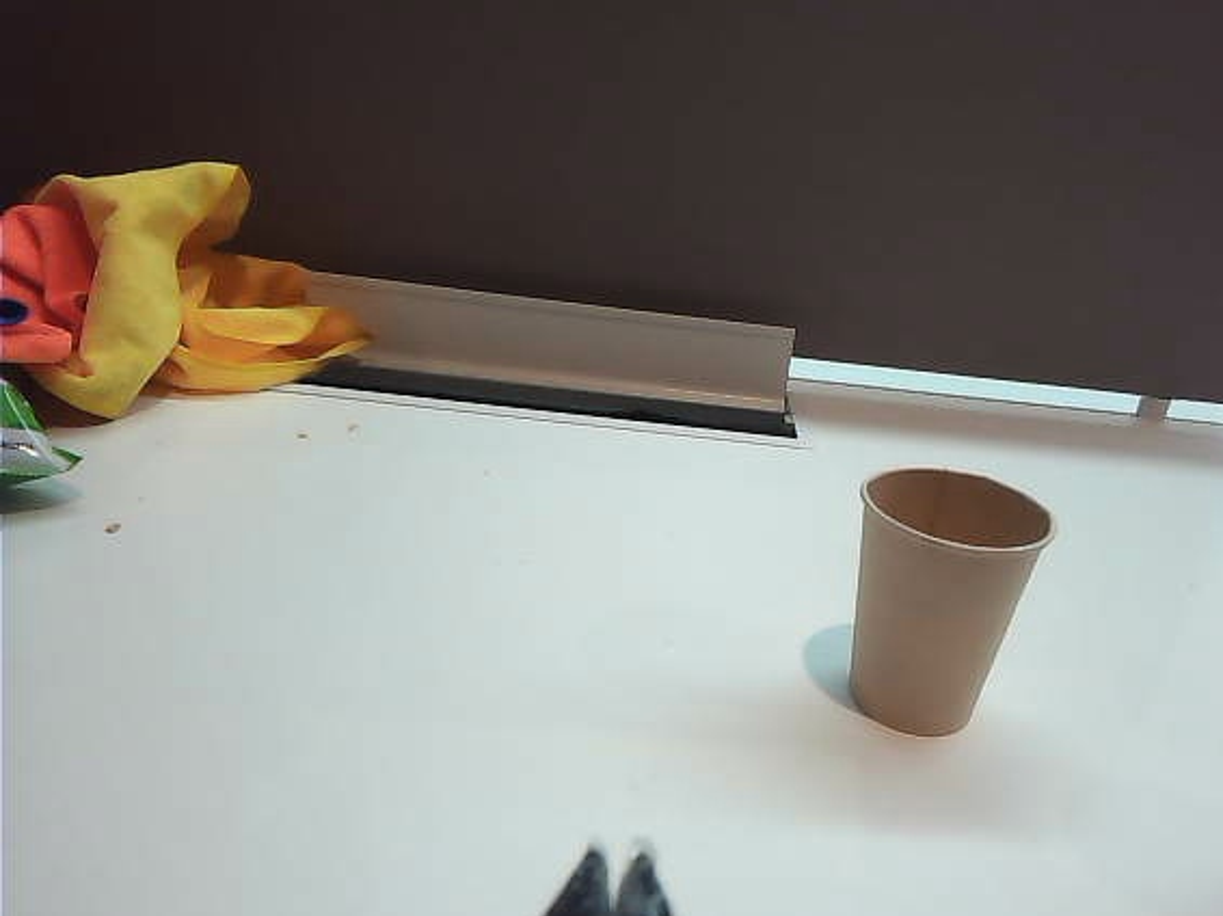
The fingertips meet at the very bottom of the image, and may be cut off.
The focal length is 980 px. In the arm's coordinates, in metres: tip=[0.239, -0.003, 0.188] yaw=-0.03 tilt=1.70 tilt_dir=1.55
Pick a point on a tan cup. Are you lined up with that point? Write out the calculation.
Tan cup: pixel (947, 573)
Spot straight below the gripper: below the image
Error right in the image ≈ 0.101 m
Error up in the image ≈ 0.248 m
Image right, in the arm's axes = (cos(yaw), sin(yaw)) = (cos(-0.03), sin(-0.03)) = (1.000, -0.030)
Image up, in the arm's axes = (-sin(yaw), cos(yaw)) = (0.030, 1.000)
Move = error right × image right + error up × image up = 0.101 × (1.000, -0.030) + 0.248 × (0.030, 1.000) = (0.108, 0.245) m
New position = tip + move = (0.239, -0.003) + (0.108, 0.245) = (0.347, 0.242) m
Length of the move = √(0.108² + 0.245²) = 0.268 m
Lined up (within 0.02 m)? 0.268 ≥ 0.02, so no
